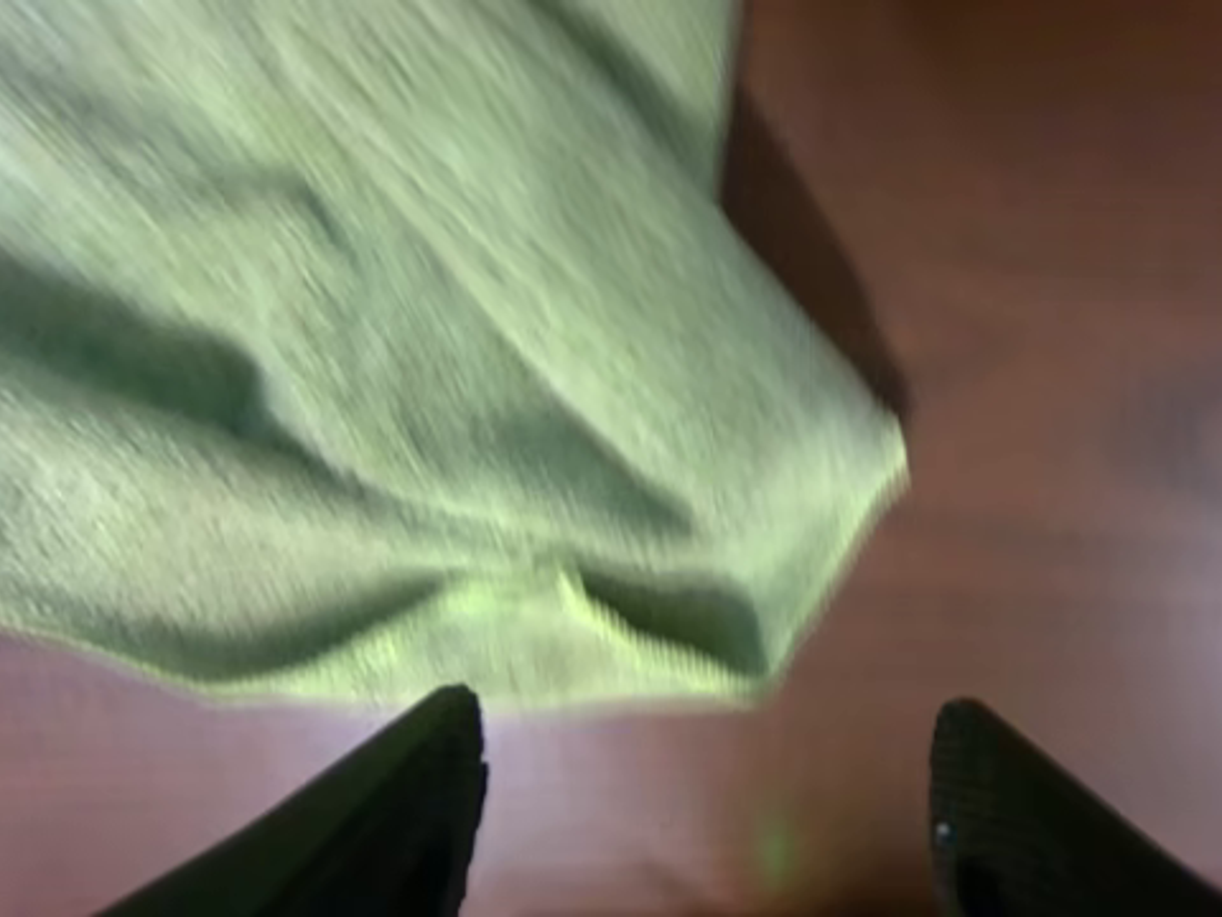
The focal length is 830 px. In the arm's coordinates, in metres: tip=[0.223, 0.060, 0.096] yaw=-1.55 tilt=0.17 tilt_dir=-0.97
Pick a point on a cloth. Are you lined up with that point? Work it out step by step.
Cloth: pixel (388, 421)
Where the gripper would land: (642, 447)
Error right in the picture ~ -0.058 m
Error up in the picture ~ 0.009 m
Picture right, in the arm's axes = (cos(yaw), sin(yaw)) = (cos(-1.55), sin(-1.55)) = (0.021, -1.000)
Picture up, in the arm's axes = (-sin(yaw), cos(yaw)) = (1.000, 0.021)
Move = error right * picture right + error up * picture up = -0.058 * (0.021, -1.000) + 0.009 * (1.000, 0.021) = (0.008, 0.058) m
New position = tip + move = (0.223, 0.060) + (0.008, 0.058) = (0.231, 0.118) m
Distance to move = sqrt(0.008**2 + 0.058**2) = 0.059 m
Lined up (within 0.02 m)? 0.059 >= 0.02, so no
